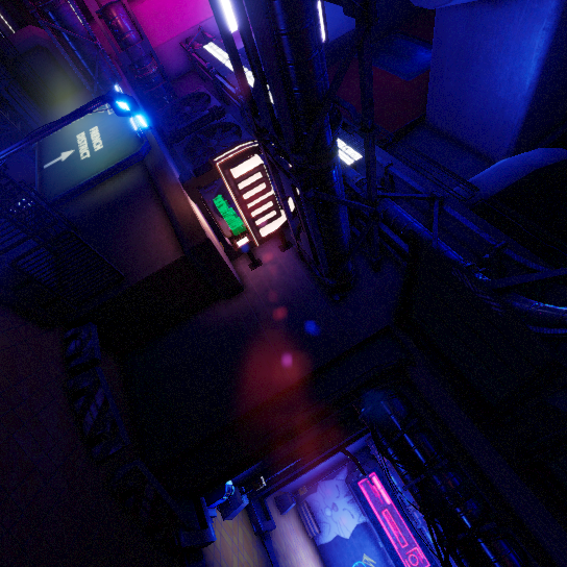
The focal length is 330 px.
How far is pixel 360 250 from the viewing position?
1331cm

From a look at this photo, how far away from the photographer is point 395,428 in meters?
14.2

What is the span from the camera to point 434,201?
11.1 m

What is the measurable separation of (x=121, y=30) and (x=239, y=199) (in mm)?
17351

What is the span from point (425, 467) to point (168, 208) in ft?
43.7

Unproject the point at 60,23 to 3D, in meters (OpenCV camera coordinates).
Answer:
(-12.24, -14.28, 17.83)

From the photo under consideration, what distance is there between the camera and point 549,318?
7327 mm

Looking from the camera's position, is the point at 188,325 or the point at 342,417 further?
the point at 342,417

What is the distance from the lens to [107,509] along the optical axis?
8.55 m

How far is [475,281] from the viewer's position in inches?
266

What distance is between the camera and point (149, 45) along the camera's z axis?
2055 centimetres

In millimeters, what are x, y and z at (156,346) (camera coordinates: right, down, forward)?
(-5127, 2544, 13317)

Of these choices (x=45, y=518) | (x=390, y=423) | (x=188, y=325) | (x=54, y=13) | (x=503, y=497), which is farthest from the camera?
(x=54, y=13)

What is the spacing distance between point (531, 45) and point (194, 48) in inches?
818

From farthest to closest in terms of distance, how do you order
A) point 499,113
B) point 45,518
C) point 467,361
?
point 499,113
point 467,361
point 45,518

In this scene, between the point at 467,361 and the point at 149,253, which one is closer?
the point at 467,361

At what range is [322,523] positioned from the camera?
26.2 m

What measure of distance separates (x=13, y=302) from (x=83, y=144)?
36.2 feet

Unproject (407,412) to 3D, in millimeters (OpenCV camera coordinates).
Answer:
(4943, 5172, 13608)

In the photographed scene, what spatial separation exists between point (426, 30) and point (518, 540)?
1549 inches

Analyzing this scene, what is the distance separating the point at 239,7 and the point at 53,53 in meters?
23.3

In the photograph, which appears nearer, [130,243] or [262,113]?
[262,113]

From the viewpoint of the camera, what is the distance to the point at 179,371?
40.8ft
